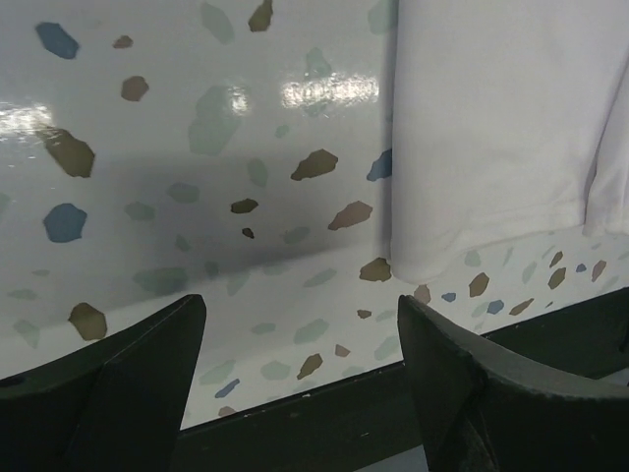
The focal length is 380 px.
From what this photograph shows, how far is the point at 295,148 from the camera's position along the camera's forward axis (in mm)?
142

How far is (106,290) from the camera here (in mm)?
146

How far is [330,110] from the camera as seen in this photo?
13.8 centimetres

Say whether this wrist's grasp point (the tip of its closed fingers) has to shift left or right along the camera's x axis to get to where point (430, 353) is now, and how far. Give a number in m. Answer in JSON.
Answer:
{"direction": "right", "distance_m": 0.038}

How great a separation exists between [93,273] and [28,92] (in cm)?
6.4

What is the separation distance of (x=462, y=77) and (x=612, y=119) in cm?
10.2

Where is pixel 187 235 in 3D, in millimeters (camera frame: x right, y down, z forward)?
(-51, -1, 145)

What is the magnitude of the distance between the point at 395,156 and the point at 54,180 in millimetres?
121

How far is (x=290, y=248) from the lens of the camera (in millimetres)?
165

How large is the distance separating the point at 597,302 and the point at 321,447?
23.7 centimetres

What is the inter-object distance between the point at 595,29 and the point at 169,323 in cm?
20.0

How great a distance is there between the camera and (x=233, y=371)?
0.642ft

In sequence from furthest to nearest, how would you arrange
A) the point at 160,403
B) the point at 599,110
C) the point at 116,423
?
the point at 599,110 → the point at 160,403 → the point at 116,423

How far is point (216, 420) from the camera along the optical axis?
0.213m

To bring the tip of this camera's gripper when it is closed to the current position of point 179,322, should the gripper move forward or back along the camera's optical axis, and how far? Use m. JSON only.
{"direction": "back", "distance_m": 0.029}

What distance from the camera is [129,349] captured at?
0.090 metres

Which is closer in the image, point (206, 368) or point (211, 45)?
point (211, 45)

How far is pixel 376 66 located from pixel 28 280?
0.475ft

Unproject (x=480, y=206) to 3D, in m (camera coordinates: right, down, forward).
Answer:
(0.080, -0.016, 0.193)

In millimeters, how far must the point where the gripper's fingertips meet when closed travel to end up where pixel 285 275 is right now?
27

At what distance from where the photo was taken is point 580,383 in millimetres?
67

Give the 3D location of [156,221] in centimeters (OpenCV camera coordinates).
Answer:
(-5.9, -0.6, 13.8)

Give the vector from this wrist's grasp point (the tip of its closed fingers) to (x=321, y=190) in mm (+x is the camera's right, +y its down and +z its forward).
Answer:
(9, -44, 7)

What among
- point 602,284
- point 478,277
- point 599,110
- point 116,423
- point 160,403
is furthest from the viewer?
point 602,284

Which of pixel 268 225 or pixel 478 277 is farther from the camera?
pixel 478 277

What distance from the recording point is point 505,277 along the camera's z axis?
236 millimetres

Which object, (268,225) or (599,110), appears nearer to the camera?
(268,225)
